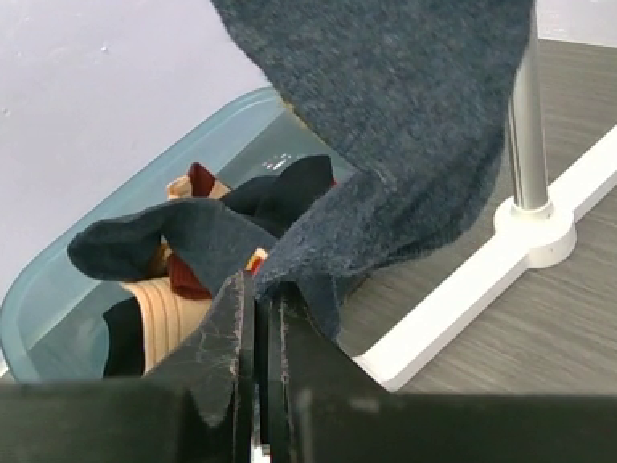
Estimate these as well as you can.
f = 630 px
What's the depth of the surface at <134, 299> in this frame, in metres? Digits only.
0.525
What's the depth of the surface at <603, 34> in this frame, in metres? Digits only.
0.624
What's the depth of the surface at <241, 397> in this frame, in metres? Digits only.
0.083
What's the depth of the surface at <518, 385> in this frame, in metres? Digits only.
0.421
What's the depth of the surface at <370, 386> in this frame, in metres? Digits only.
0.085
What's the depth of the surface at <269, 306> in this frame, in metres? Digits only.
0.127
